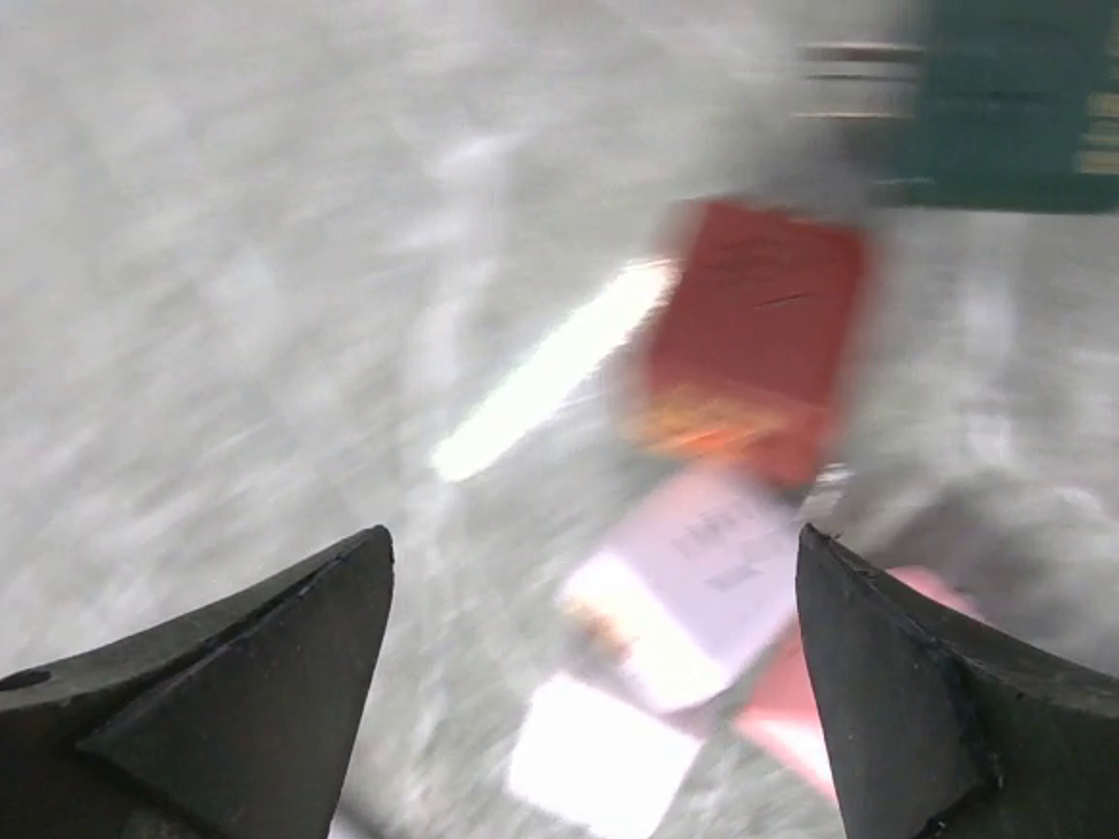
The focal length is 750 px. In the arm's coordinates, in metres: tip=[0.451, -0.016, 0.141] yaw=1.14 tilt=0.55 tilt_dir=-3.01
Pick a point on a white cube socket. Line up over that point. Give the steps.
White cube socket: pixel (685, 592)
Going straight down, the gripper lands at: (674, 431)
Gap right in the picture ~ 0.006 m
Gap up in the picture ~ -0.047 m
Picture right, in the arm's axes = (cos(yaw), sin(yaw)) = (cos(1.14), sin(1.14)) = (0.418, 0.909)
Picture up, in the arm's axes = (-sin(yaw), cos(yaw)) = (-0.909, 0.418)
Move = gap right * picture right + gap up * picture up = 0.006 * (0.418, 0.909) + (-0.047) * (-0.909, 0.418) = (0.045, -0.014) m
Target = tip + move = (0.451, -0.016) + (0.045, -0.014) = (0.496, -0.030) m
Distance to move = sqrt(0.045**2 + (-0.014)**2) = 0.047 m
Lined up to begin with (within 0.02 m)? 0.047 >= 0.02, so no
